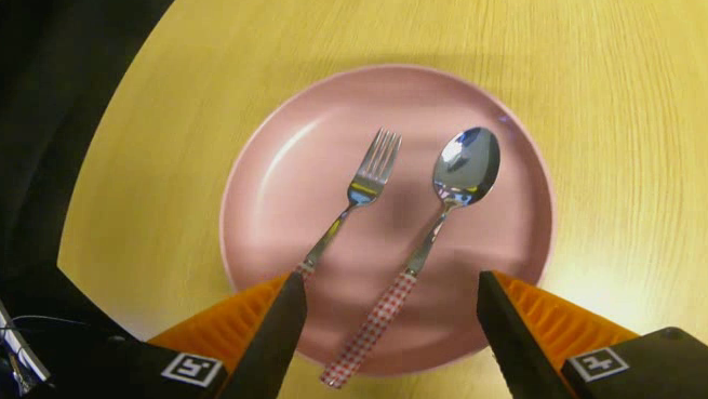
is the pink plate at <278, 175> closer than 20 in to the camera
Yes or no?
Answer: Yes
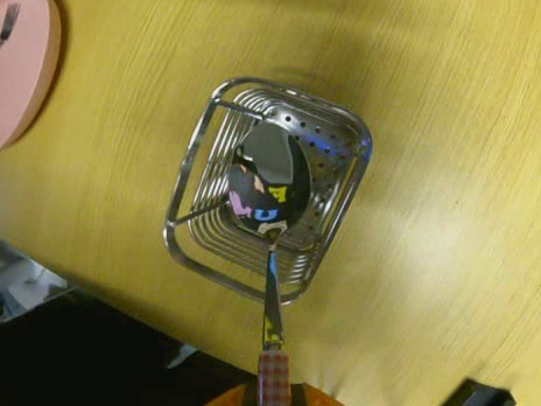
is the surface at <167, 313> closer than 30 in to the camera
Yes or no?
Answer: Yes
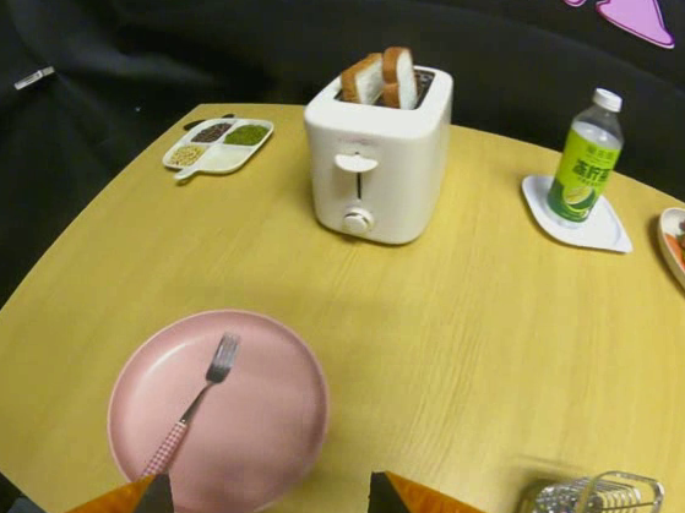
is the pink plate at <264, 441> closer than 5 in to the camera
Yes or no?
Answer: No
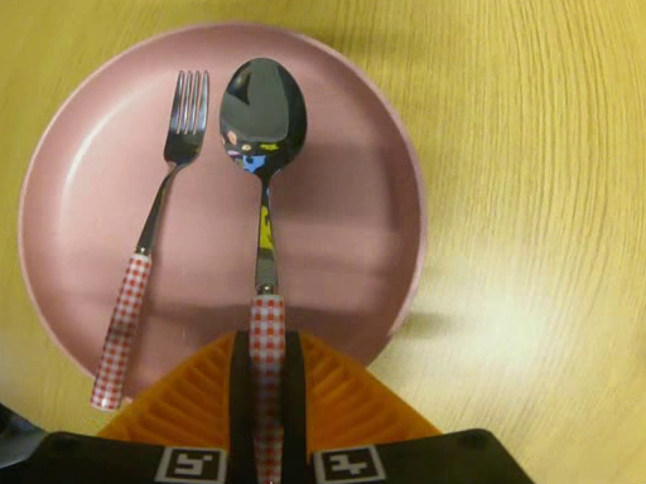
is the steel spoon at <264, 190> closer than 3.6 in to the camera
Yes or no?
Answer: No
